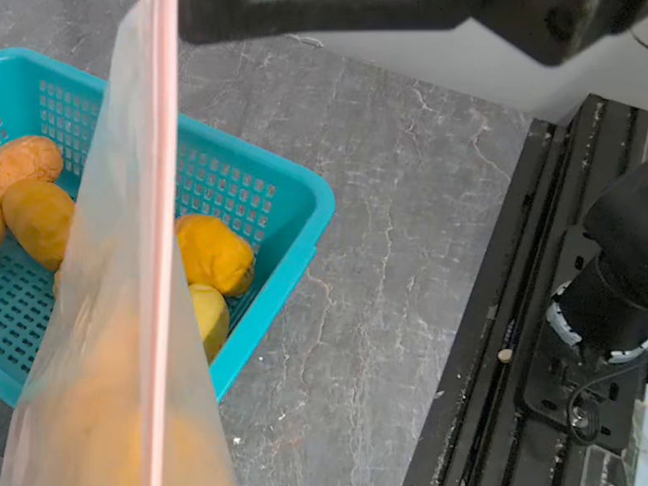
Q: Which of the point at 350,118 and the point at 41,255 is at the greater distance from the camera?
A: point at 350,118
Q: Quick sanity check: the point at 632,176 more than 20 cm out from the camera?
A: Yep
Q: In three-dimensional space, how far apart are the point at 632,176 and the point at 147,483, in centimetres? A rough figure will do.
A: 42
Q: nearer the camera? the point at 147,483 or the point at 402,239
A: point at 147,483
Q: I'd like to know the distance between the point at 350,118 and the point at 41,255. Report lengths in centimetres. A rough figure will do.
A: 38
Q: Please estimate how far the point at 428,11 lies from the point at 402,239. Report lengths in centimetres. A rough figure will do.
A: 41
